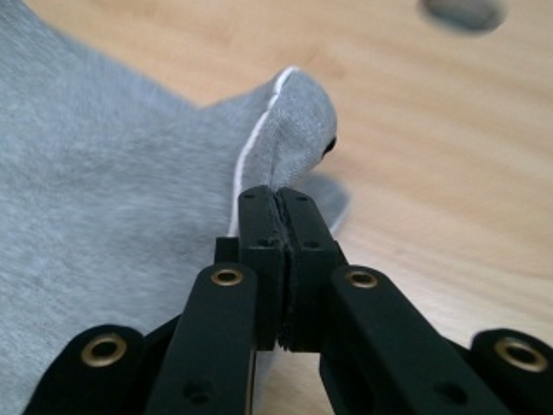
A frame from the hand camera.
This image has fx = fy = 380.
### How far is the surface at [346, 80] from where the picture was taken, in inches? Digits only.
8.1

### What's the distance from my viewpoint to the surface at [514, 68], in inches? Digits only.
8.6

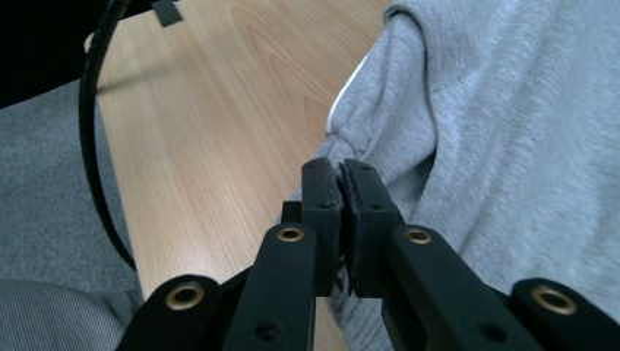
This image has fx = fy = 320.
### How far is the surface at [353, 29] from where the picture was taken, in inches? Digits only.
10.9

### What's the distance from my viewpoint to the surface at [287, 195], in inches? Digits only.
7.5

